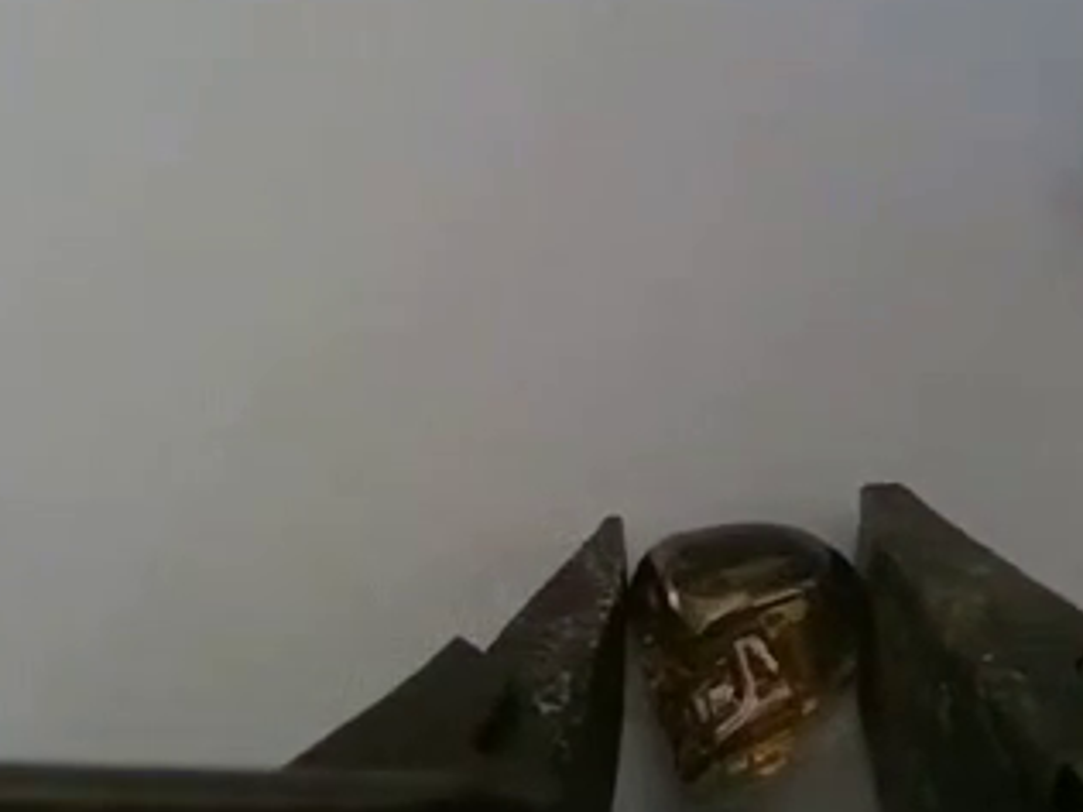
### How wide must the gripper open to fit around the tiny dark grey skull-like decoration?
18 millimeters.

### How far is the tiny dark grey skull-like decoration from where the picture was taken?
87 millimeters.

